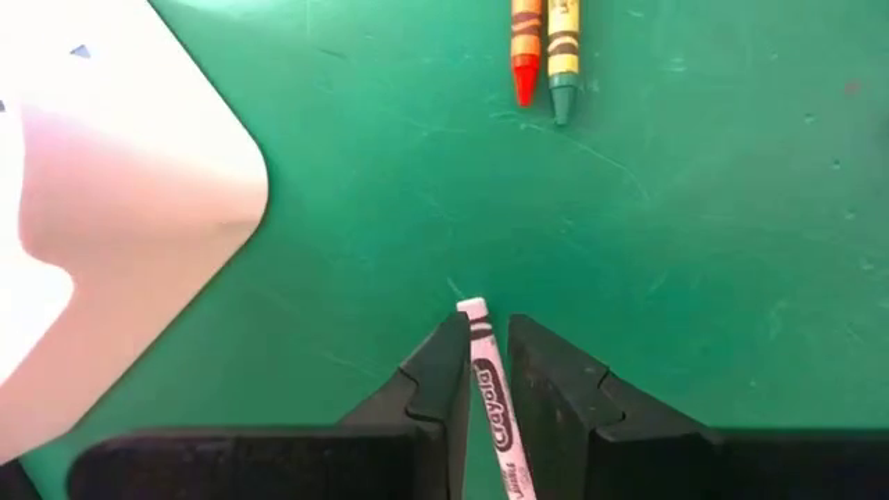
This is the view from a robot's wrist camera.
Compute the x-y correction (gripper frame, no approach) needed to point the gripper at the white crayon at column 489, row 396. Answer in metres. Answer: right by 0.003 and down by 0.035
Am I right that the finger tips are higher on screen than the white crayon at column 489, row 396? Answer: yes
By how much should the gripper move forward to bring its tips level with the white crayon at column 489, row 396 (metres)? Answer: 0.021
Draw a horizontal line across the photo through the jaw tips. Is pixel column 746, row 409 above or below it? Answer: below
